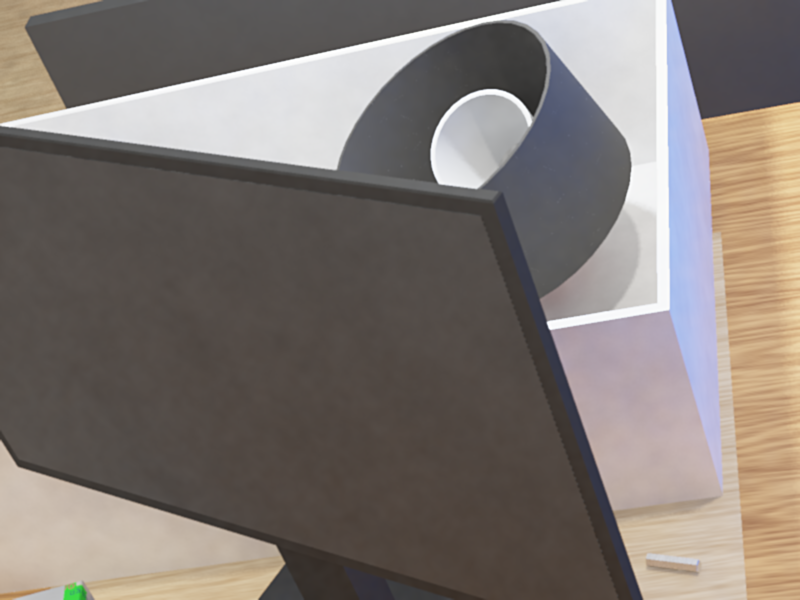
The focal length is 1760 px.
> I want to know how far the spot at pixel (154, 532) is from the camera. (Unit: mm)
1276 millimeters
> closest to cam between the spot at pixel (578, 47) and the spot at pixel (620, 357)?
the spot at pixel (620, 357)
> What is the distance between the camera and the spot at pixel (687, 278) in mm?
1202 millimeters
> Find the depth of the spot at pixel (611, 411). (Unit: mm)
1149 millimeters
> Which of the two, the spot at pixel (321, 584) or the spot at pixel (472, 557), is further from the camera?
the spot at pixel (321, 584)
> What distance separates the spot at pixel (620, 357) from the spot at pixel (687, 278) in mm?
114 millimeters
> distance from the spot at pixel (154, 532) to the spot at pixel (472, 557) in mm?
380 millimeters
